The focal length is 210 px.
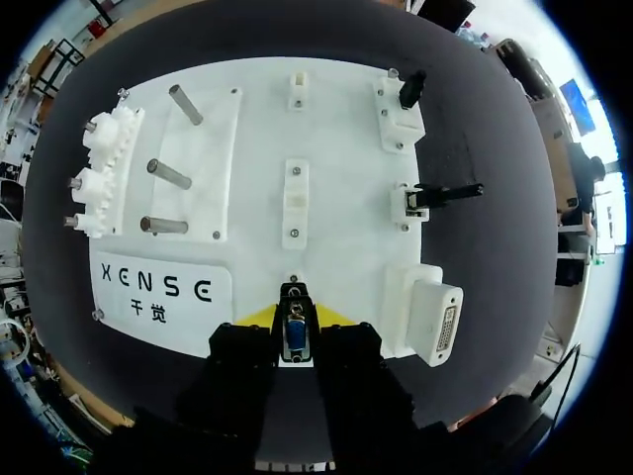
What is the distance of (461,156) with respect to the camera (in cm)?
15.5

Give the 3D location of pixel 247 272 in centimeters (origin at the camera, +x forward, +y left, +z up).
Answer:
(13.2, 3.7, -2.7)

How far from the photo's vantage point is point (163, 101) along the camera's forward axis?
13.0 centimetres

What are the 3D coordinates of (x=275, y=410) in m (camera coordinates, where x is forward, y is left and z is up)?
(0.135, 0.026, -0.160)

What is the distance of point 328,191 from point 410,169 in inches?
2.70

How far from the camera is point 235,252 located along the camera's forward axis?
13.1 centimetres

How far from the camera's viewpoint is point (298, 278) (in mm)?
134

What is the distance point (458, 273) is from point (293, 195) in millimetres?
161

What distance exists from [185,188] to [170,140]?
48mm

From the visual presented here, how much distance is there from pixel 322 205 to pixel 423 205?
0.064 metres

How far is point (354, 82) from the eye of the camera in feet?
0.463

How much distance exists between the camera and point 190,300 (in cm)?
12.6

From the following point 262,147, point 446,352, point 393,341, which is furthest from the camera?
point 262,147

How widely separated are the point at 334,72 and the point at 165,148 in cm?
15.2

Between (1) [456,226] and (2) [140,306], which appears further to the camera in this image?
(1) [456,226]

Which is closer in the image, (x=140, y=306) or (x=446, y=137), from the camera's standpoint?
(x=140, y=306)

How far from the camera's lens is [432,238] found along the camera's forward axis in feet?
0.490

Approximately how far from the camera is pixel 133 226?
124mm

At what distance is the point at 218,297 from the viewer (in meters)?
0.128

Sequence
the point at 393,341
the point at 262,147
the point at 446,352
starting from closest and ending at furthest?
the point at 446,352 → the point at 393,341 → the point at 262,147

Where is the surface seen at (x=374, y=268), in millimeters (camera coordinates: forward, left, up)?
(138, -48, -26)

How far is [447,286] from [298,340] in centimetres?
8.2
